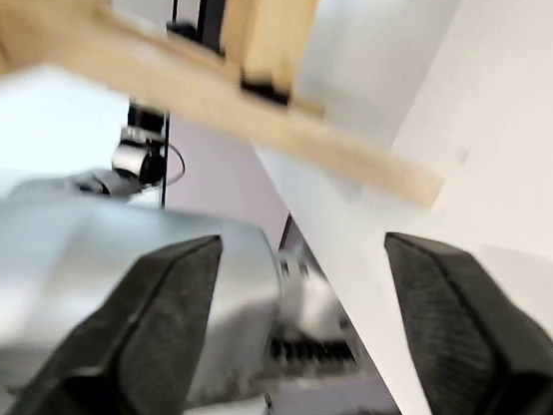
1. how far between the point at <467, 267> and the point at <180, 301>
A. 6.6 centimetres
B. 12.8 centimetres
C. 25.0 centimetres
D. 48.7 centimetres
A. 6.6 centimetres
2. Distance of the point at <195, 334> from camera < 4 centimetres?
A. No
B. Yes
A. No
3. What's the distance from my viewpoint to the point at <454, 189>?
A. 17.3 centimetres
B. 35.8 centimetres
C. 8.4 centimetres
A. 17.3 centimetres
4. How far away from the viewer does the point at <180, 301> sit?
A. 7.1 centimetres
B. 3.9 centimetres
A. 7.1 centimetres
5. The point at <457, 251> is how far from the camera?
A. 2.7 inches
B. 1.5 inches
A. 2.7 inches
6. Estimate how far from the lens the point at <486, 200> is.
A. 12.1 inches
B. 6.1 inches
B. 6.1 inches
